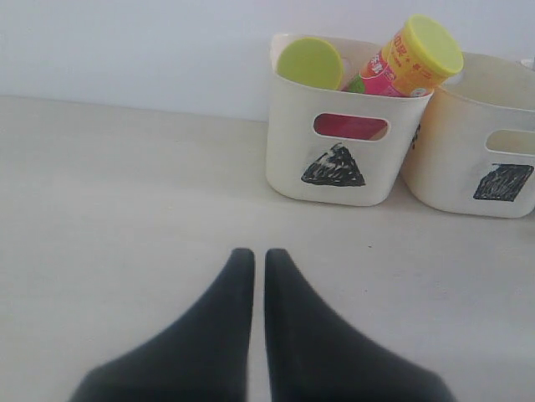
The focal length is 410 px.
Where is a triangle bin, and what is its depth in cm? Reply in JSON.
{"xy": [334, 126], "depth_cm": 42.9}
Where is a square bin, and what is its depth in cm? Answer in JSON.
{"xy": [477, 151], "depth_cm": 44.4}
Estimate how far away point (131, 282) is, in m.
0.360
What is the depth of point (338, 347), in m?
0.066
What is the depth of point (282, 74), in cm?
43.0
